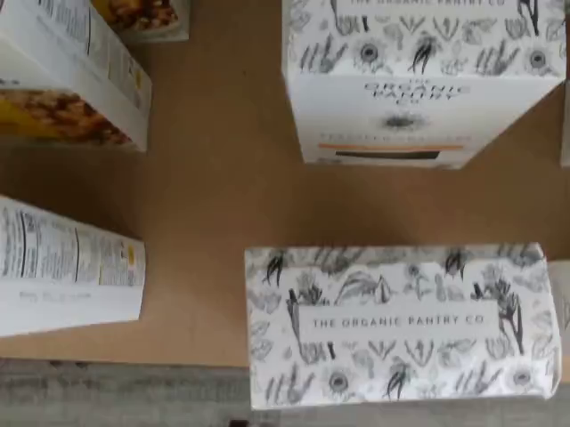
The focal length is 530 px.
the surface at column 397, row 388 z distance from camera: 21 centimetres
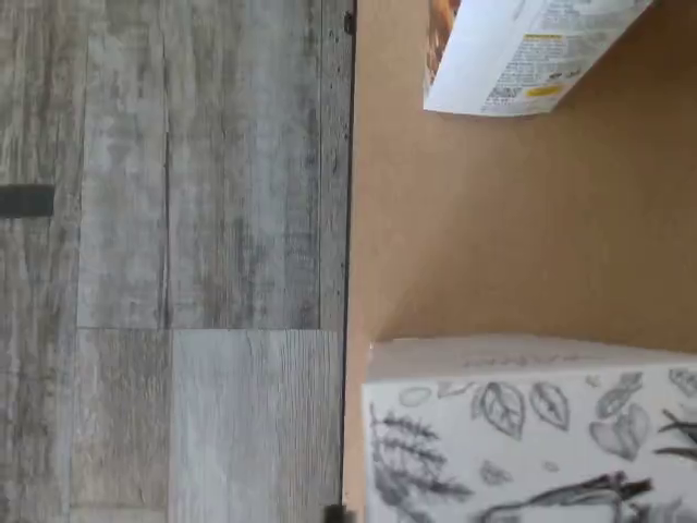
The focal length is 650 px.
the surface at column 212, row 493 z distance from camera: 36 centimetres
